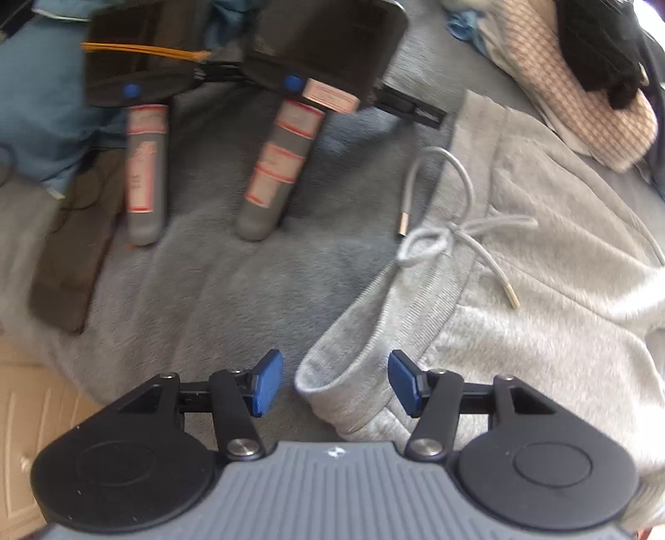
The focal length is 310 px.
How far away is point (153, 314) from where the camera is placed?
0.18 metres

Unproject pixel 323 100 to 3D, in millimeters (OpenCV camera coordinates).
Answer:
(-6, -105, 154)

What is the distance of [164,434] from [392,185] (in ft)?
0.74

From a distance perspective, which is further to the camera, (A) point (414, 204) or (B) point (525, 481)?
(A) point (414, 204)

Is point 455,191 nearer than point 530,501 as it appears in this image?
No

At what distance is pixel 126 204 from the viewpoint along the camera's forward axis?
206 millimetres

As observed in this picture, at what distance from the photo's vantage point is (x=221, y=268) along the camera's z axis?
0.657 feet

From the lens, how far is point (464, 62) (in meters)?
0.30

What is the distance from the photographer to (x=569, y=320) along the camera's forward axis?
20.3cm

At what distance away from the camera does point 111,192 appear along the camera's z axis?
0.665 feet

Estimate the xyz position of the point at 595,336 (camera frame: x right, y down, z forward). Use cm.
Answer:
(23.2, 4.3, 20.1)

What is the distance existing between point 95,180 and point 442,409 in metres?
0.30

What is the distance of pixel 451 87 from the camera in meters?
0.28

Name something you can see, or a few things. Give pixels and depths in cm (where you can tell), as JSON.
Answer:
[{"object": "grey blanket", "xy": [229, 283], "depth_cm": 19.5}, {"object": "tied drawstring", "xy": [449, 237], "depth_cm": 20.9}, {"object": "pink checked garment", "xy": [582, 96]}]

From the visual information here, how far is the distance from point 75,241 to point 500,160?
36.6cm

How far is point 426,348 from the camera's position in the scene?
0.600ft

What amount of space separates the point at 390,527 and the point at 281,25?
215mm

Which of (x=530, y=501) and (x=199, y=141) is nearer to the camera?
(x=530, y=501)
